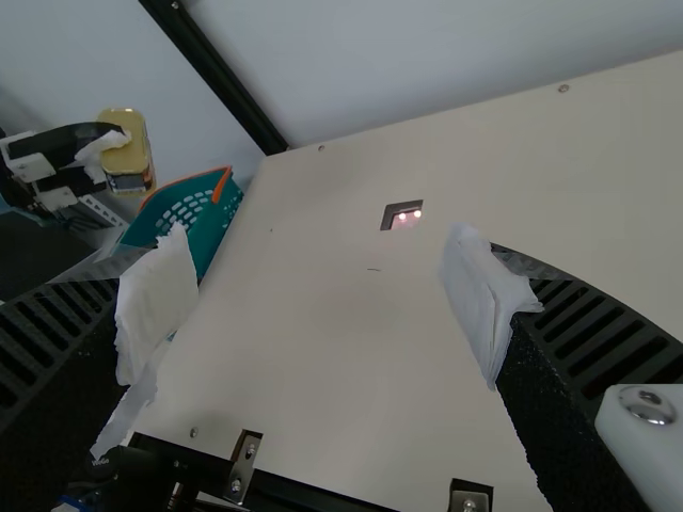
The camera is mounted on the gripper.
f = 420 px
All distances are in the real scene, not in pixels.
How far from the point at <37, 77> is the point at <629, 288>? My estimate is 1244 millimeters.
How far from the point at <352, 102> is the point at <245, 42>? My estimate is 219 millimeters.
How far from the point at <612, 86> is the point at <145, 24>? My estimate is 790 millimeters.
